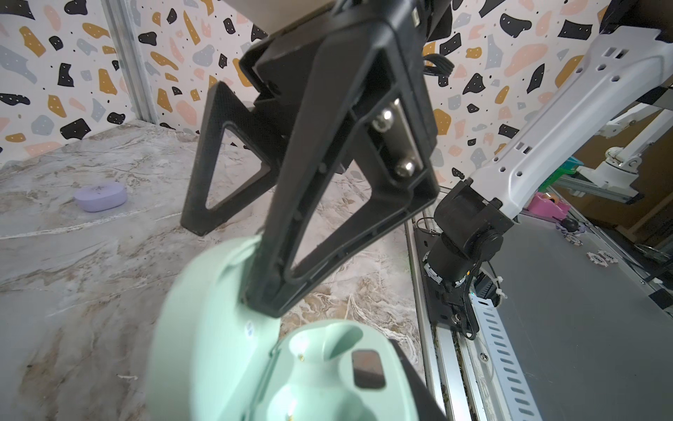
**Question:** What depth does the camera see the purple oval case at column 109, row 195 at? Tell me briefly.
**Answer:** About 363mm.

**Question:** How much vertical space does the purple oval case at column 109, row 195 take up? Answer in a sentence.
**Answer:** Its top is 27mm up.

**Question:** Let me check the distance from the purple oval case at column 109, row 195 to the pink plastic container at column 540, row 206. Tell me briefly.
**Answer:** Roughly 955mm.

